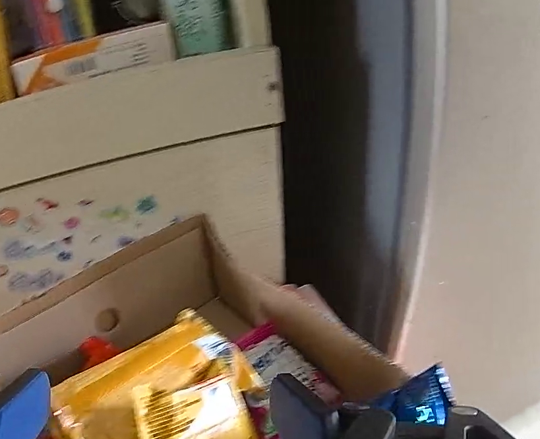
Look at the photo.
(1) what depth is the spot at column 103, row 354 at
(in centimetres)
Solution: 31.9 cm
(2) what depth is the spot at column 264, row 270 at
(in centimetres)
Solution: 41.9 cm
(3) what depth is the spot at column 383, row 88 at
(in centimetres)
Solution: 35.7 cm
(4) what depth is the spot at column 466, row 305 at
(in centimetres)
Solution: 38.1 cm
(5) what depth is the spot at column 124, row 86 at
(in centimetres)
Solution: 30.1 cm
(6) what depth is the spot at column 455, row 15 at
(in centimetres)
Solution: 24.4 cm
